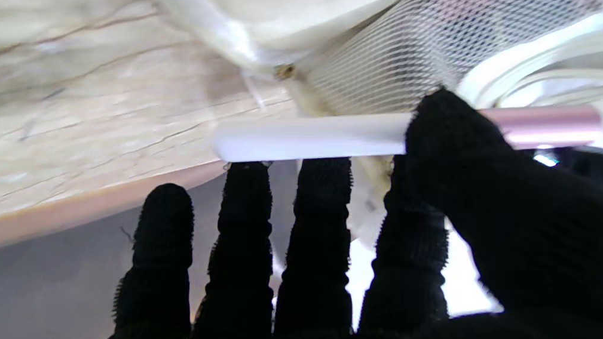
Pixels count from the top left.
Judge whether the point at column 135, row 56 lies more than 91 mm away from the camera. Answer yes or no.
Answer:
Yes.
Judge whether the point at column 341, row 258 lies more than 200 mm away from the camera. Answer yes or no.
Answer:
No.
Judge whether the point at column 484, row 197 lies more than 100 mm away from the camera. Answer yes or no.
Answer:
No.
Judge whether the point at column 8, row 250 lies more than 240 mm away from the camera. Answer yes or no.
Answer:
Yes.
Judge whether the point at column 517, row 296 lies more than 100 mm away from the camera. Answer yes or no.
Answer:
No.
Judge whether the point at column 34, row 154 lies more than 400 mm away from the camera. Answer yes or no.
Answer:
No.
